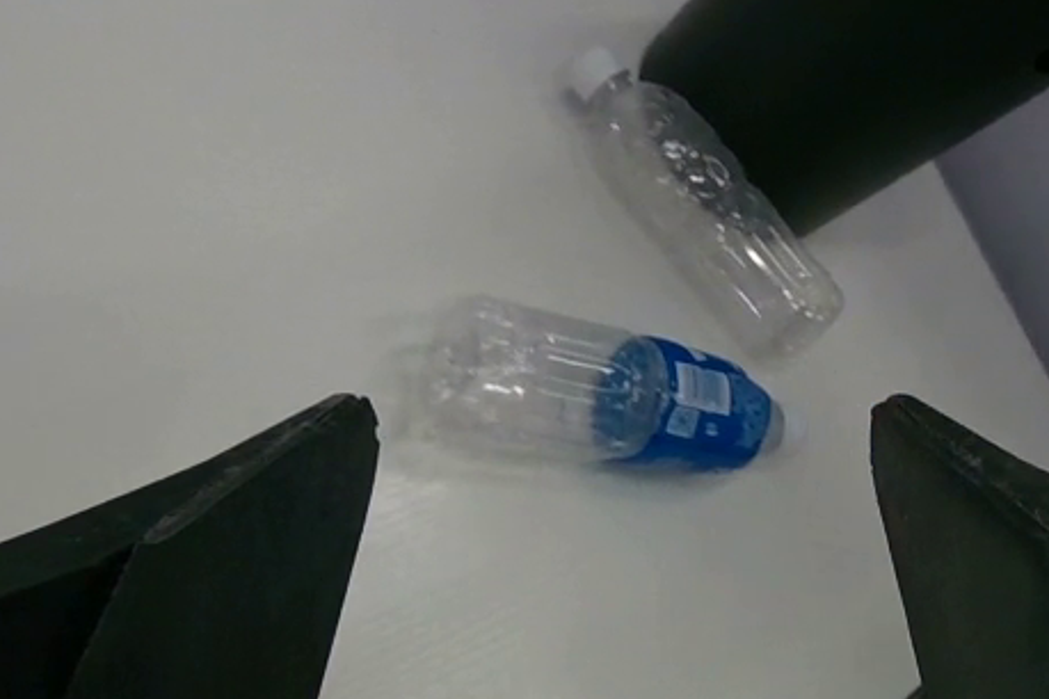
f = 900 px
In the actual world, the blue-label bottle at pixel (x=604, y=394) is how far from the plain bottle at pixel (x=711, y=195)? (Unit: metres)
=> Straight line: 0.147 metres.
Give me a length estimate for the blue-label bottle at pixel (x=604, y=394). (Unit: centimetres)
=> Maybe 19.0 centimetres.
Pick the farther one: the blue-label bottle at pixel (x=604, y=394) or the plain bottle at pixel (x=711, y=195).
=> The plain bottle.
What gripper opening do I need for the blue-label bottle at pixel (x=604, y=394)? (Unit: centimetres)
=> 6.8 centimetres, roughly.
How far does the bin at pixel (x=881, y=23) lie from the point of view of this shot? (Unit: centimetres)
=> About 45.6 centimetres from the camera.
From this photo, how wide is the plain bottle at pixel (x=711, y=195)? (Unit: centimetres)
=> About 6.9 centimetres across.
